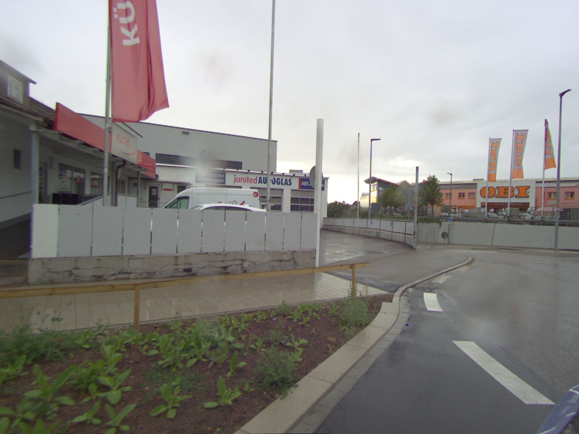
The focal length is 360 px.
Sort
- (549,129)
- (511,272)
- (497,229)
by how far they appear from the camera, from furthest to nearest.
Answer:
(497,229) → (549,129) → (511,272)

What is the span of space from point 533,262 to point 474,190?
69084 millimetres

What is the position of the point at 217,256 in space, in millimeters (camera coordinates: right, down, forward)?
(-1578, 826, 7892)

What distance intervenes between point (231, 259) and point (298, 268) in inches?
71.4

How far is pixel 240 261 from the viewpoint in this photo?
819 centimetres

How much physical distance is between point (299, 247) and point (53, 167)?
13.4 meters

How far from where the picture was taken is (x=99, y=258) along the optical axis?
6.68 m

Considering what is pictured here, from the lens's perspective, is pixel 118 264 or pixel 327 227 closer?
pixel 118 264

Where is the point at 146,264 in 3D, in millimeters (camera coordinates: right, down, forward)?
(-2811, 897, 7107)

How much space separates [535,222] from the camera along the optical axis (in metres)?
31.2

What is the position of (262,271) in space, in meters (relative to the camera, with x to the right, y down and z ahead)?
(-0.63, 1.23, 8.48)

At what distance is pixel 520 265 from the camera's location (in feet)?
41.3

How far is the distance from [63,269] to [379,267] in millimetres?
7805

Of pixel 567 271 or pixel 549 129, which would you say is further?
pixel 549 129

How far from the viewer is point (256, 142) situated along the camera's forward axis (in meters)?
47.1

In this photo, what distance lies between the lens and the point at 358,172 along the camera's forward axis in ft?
86.8

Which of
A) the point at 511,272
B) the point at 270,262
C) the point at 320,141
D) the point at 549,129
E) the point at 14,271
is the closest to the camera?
the point at 14,271

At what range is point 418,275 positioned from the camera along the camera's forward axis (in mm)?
9312

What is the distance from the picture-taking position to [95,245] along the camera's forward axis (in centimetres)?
671

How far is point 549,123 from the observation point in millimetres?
29835

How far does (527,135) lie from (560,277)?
28750 millimetres

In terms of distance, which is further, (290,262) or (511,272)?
(511,272)

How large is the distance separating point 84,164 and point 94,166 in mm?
944
